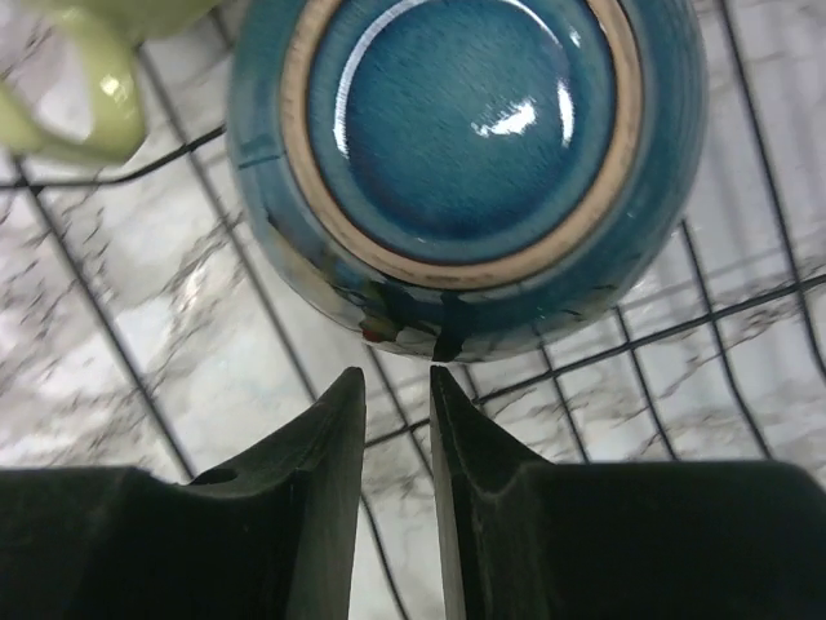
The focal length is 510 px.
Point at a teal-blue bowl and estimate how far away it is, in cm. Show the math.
Position in the image: (466, 171)
Edges: (238, 180), (692, 180)
Size in the image = 692 − 238 = 454 px
Actual size ≈ 9.7 cm
Distance = focal length × actual size ÷ size in the image = 510 × 9.7 ÷ 454 = 10.9 cm
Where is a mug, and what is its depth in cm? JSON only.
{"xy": [105, 29], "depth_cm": 12.0}
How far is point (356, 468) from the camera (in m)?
0.130
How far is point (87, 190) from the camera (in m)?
0.191
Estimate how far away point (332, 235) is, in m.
0.113
